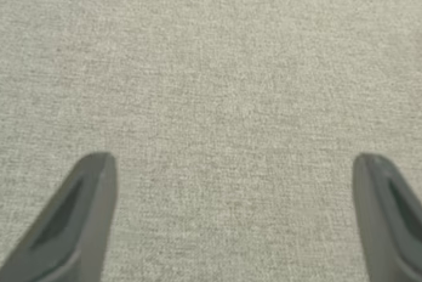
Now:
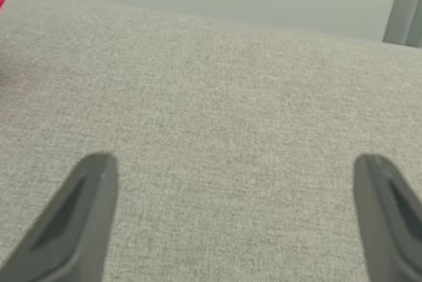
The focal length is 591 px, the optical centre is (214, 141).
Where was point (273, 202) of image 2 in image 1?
[102, 88]
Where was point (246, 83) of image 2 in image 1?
out of view
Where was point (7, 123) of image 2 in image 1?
out of view
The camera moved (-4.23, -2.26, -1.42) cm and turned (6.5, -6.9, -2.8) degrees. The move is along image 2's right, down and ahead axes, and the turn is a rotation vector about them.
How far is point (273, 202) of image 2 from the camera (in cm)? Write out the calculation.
In image 1: (102, 88)
Lens distortion: small
With the camera's turn undone = (102, 88) rotated by (-6.5, 6.9, 2.8) degrees = (176, 152)
Disparity in x = 176 − 273 = -97 px
Pixels from centre = 176 − 214 = -38 px
Depth = (focal length × move right − pixels from centre × move ahead) ÷ disparity = (591 × (-4.23) − (-38) × (-1.42)) ÷ (-97) = (-2499.93 − 53.96) ÷ (-97) = -2553.89 ÷ (-97) = 26.3 cm
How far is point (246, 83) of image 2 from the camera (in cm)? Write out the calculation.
In image 1: out of view, so can't triangulate
Estimated depth ≈ 34.8 cm
